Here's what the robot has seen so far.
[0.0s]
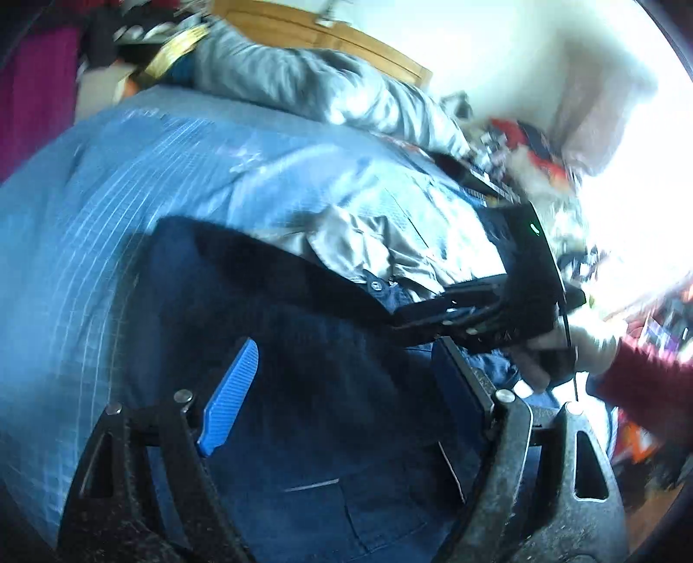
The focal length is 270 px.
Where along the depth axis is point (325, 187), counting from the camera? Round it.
16 inches
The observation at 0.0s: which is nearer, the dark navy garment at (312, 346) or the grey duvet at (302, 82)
The dark navy garment
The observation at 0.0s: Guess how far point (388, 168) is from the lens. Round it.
25 inches
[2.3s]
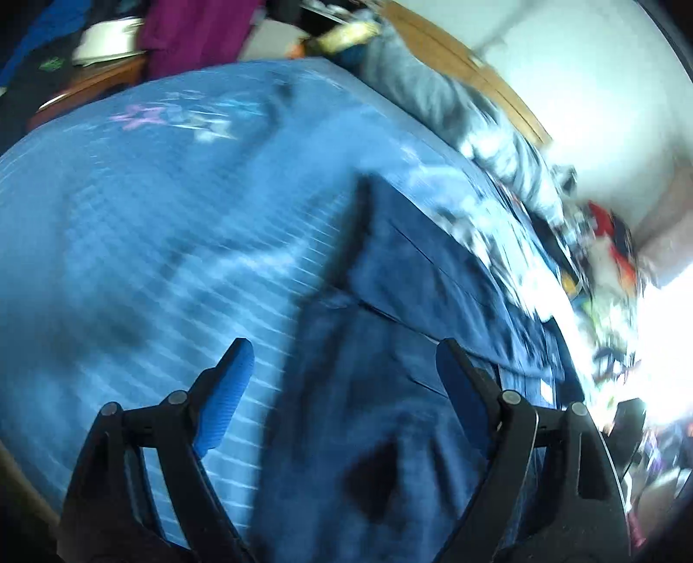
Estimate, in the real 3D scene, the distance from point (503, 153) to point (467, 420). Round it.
44 inches
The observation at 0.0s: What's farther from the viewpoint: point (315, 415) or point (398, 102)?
Point (398, 102)
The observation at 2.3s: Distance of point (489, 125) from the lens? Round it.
29 inches
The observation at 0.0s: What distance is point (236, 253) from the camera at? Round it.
9 inches
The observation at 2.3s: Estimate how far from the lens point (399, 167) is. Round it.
16 inches
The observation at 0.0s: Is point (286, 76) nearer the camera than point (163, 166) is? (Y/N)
N
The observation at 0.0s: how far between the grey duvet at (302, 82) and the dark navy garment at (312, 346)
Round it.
32 inches
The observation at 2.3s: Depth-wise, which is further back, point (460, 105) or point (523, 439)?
Point (460, 105)
